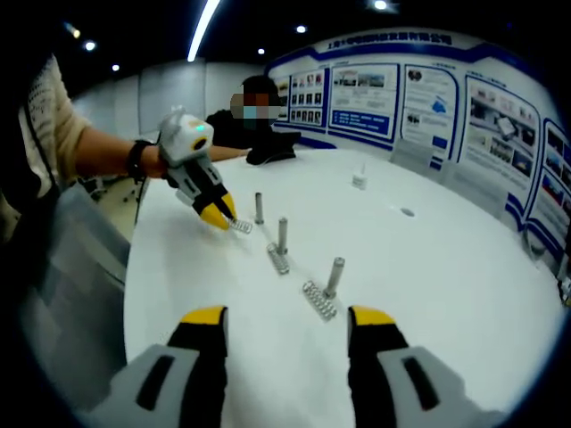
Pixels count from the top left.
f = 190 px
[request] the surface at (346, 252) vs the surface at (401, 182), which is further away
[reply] The surface at (401, 182).
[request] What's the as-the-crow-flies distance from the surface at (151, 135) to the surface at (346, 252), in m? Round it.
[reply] Around 4.88 metres.
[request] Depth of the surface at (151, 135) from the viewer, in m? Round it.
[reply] Roughly 3.21 metres from the viewpoint.
